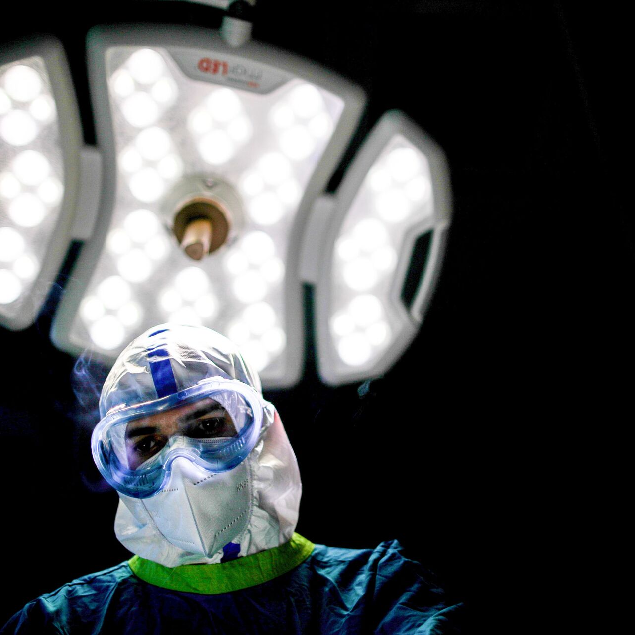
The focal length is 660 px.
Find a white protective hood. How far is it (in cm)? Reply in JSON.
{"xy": [260, 462], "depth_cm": 79.9}
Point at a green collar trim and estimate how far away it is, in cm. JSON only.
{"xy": [225, 570], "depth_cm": 77.8}
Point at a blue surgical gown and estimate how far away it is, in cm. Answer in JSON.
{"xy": [257, 605], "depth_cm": 76.2}
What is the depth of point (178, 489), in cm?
74.4
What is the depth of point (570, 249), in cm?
99.2
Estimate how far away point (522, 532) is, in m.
0.99
